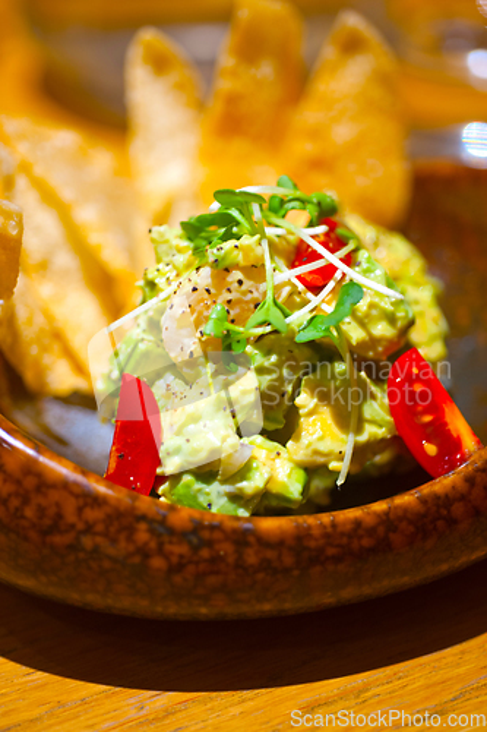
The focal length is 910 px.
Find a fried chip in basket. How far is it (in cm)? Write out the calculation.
Pixel: (164, 128)
Opposite edges: (152, 28), (152, 256)
Apparent size = 256 - 28 = 228 px
Real size ≈ 7.5 cm
Distance from the camera = focal length × real size / apparent size = 910 × 7.5 / 228 = 29.9 cm
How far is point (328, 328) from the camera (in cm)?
18.7
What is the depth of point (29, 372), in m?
0.217
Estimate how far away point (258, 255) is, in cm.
19.3
